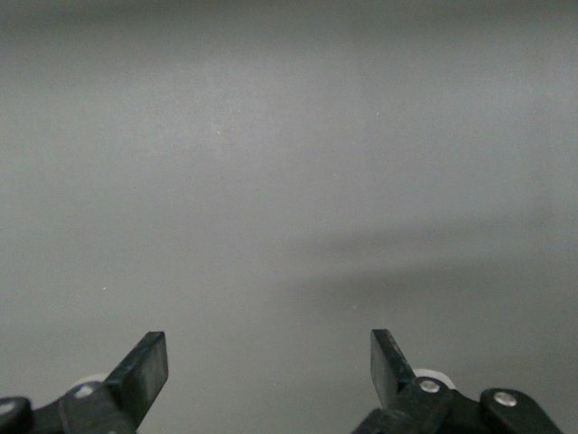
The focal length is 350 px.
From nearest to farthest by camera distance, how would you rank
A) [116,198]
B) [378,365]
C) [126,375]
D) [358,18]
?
[126,375], [378,365], [358,18], [116,198]

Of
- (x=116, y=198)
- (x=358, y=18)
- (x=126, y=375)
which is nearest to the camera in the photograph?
(x=126, y=375)

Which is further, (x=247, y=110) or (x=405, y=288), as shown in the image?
(x=405, y=288)

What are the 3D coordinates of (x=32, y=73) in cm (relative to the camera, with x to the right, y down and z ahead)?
(-37.0, -20.9, 49.4)

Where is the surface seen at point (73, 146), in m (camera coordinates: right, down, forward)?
(-0.320, -0.108, 0.509)

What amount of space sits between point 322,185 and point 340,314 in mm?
200

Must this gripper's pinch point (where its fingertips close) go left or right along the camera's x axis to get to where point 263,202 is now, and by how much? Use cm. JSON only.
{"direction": "left", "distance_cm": 3.2}

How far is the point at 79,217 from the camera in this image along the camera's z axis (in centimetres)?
52.5

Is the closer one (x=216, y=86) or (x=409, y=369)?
(x=409, y=369)

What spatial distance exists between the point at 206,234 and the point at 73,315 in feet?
0.83

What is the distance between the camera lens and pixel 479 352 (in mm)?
548

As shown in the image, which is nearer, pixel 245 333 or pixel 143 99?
pixel 143 99

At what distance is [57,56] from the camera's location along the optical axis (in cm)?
49.0

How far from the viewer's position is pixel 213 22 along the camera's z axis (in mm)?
480

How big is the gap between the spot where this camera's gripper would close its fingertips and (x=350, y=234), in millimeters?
374

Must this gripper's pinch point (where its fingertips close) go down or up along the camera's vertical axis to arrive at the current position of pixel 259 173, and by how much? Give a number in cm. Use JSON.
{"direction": "up", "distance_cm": 13.2}

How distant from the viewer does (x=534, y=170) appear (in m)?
0.50

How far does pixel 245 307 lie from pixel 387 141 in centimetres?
32.8

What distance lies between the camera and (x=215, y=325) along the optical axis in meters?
0.55

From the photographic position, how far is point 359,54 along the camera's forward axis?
48.4 centimetres

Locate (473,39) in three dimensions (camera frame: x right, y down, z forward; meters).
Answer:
(0.251, -0.250, 0.478)

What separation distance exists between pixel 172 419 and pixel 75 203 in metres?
0.38

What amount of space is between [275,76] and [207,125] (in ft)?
0.39

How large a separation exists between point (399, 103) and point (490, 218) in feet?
0.71

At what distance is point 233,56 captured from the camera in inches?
19.15

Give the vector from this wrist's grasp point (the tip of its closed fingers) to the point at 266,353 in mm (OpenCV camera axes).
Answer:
(-29, 148, 389)

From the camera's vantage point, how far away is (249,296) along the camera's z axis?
53.9cm
